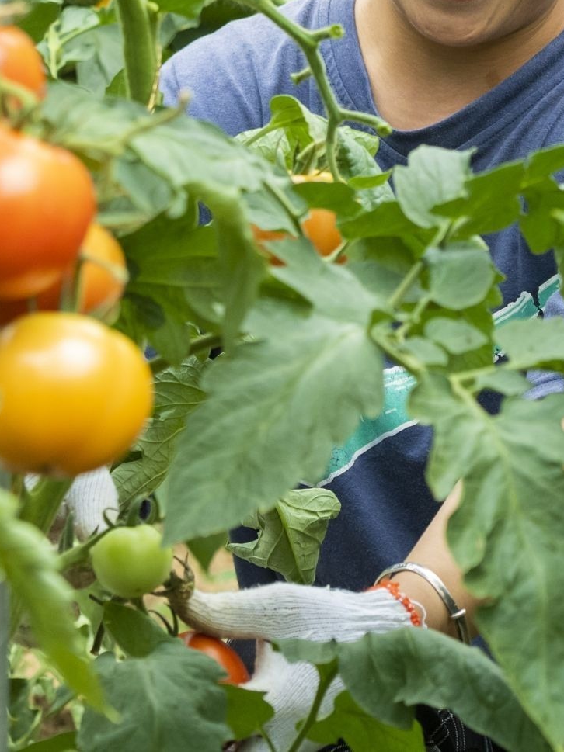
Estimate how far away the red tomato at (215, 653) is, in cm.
187.7
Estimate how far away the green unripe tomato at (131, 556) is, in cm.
173.6
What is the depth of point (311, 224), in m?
1.697
